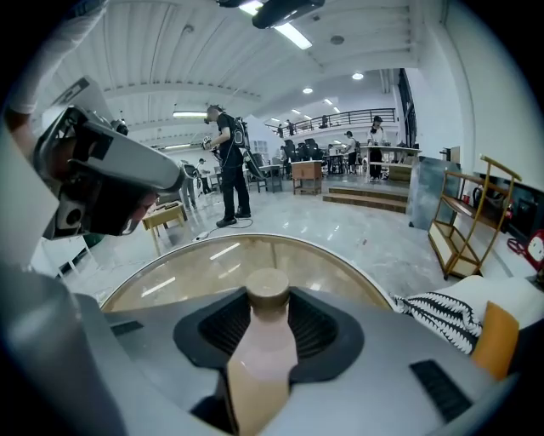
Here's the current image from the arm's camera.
[INFO] table (x, y): (196, 273)
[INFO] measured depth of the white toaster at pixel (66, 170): White toaster not found.
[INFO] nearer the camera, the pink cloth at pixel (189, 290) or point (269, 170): No pink cloth visible.
